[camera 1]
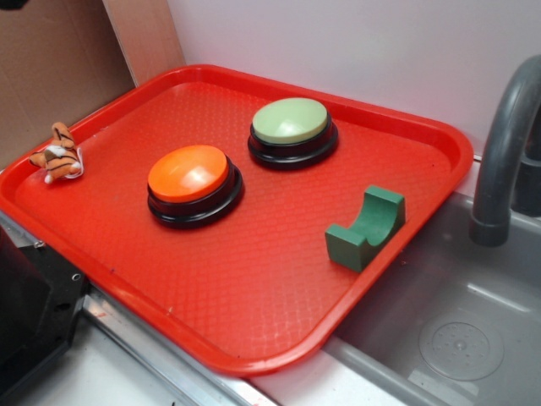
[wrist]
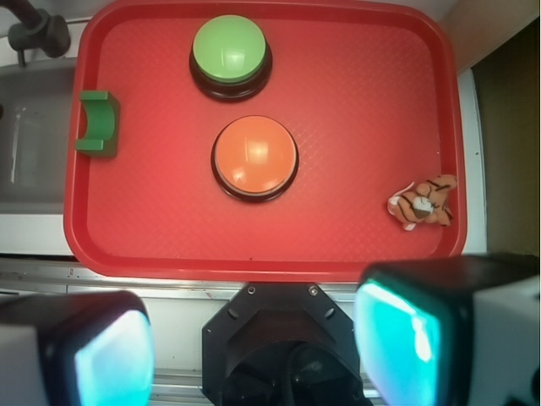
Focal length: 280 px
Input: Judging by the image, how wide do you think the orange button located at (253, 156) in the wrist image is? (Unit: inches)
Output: 3.1 inches
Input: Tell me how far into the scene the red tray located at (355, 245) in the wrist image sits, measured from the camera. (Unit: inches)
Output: 11.3 inches
